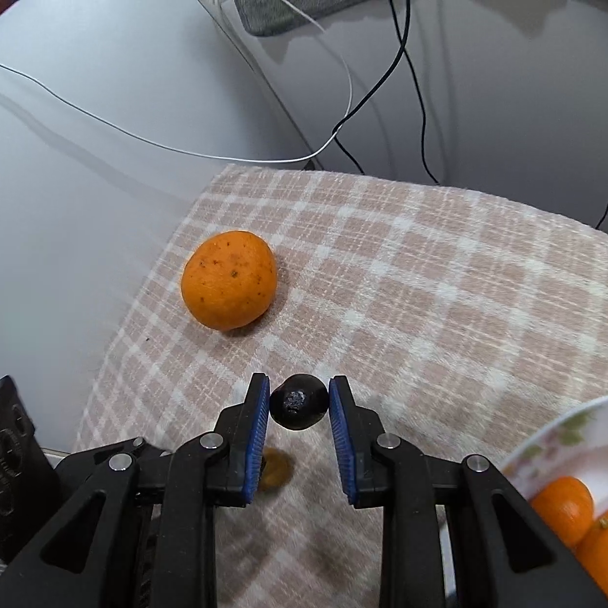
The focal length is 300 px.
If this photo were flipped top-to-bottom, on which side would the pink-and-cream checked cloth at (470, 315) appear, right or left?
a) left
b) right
b) right
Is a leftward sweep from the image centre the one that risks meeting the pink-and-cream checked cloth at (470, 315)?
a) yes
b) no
b) no
